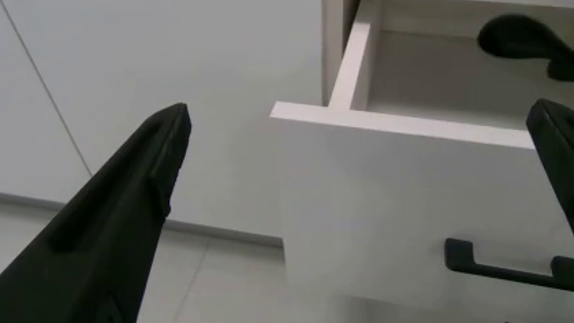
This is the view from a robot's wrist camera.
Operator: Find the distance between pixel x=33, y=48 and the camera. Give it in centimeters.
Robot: 56.6 cm
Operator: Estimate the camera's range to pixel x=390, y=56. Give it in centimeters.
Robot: 62.6 cm
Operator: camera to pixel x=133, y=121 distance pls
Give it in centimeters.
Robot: 60.9 cm
